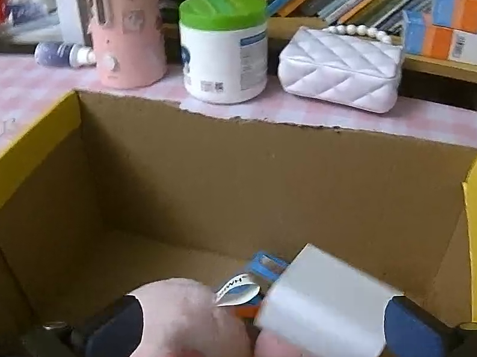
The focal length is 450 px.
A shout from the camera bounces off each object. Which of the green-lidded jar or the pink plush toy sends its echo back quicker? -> The pink plush toy
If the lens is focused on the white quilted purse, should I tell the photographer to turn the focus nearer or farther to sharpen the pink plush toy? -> Nearer
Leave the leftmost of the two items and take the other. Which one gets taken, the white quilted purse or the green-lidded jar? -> The white quilted purse
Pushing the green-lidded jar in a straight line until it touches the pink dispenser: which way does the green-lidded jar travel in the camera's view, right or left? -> Left
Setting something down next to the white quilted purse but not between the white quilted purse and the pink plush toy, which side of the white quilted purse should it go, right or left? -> Right
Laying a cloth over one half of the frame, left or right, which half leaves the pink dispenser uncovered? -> Right
